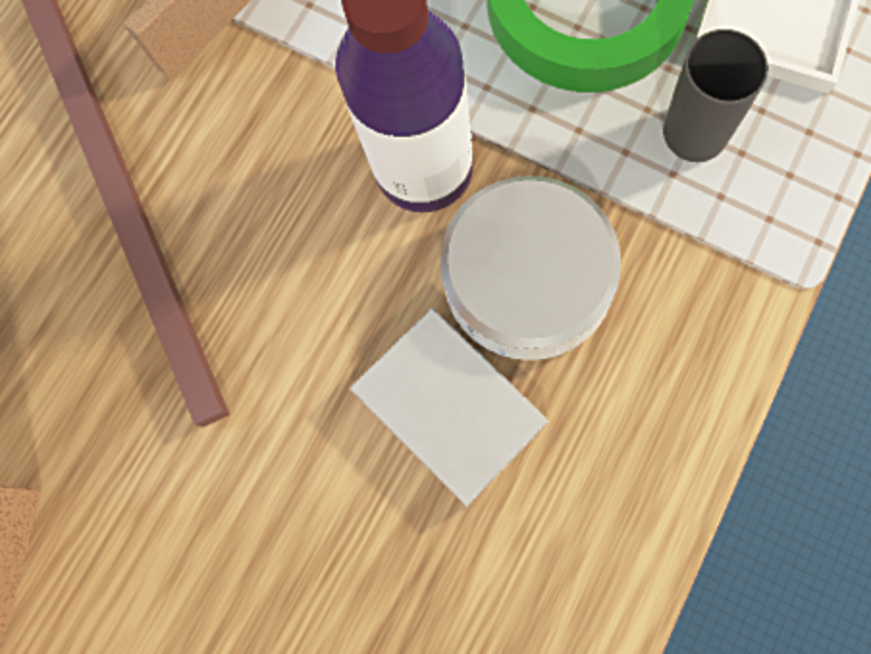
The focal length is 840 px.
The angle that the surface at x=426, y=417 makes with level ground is 0 degrees.
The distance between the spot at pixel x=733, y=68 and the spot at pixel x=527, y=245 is 5.2 inches.
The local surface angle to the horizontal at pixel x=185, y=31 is 90 degrees.
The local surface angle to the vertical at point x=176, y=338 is 89 degrees.
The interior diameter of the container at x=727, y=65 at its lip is 1.4 inches.
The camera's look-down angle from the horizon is 76 degrees.
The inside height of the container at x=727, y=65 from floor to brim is 2.3 inches.
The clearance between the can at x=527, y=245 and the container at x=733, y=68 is 2.3 inches.
